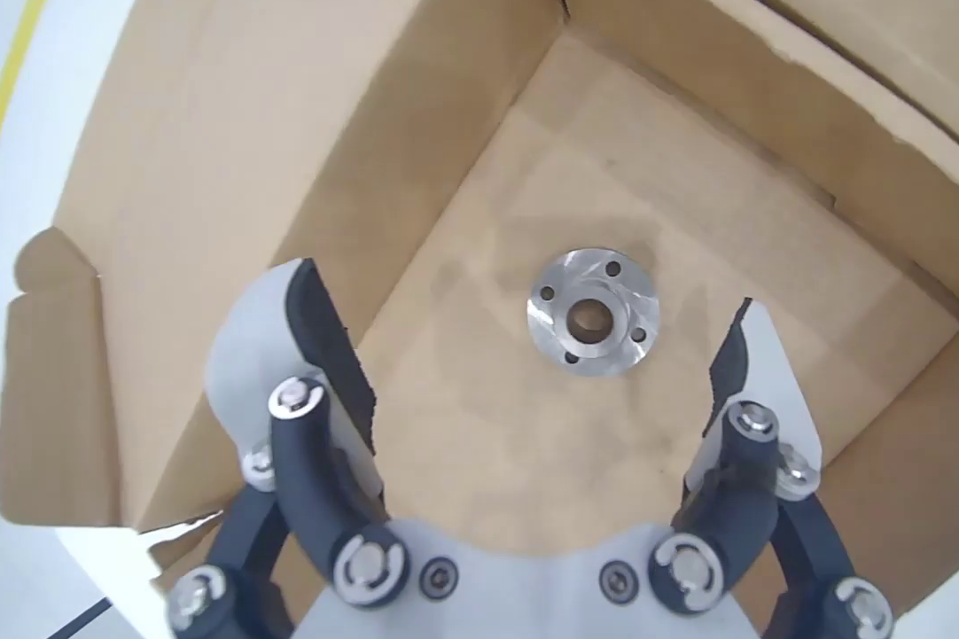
> How wide is the round metal flange at (591, 306) from the gripper's point of view?
About 5.7 cm
